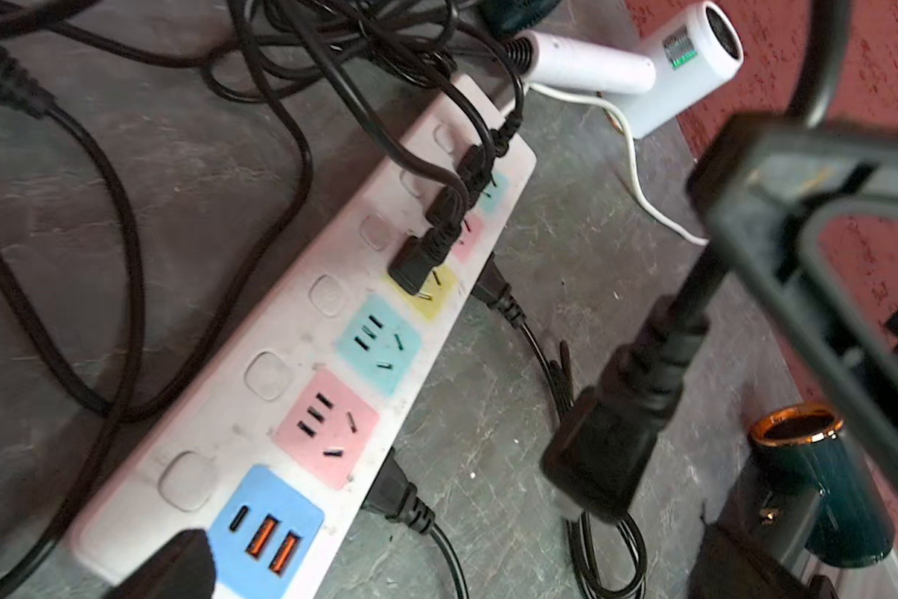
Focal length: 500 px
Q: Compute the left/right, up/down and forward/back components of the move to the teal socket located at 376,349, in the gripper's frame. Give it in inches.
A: Left by 1.4 in, down by 1.8 in, forward by 4.9 in
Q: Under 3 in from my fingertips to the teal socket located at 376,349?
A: No
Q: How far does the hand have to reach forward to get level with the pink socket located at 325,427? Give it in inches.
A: 3.5 in
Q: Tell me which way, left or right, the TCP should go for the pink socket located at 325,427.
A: Left
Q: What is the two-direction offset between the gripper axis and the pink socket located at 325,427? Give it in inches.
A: Left by 2.0 in, down by 2.2 in
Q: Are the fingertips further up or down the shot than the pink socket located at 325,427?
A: Down
